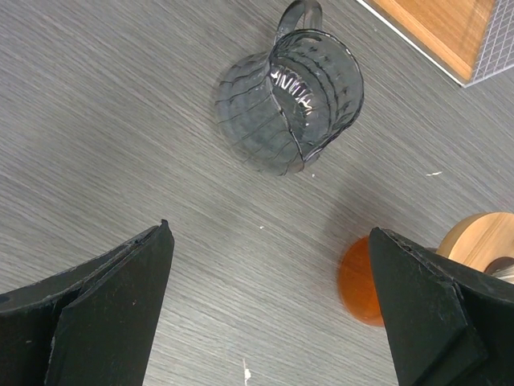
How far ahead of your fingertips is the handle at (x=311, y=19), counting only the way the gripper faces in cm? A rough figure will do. 18
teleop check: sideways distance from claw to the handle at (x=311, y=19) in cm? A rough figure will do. 3 right
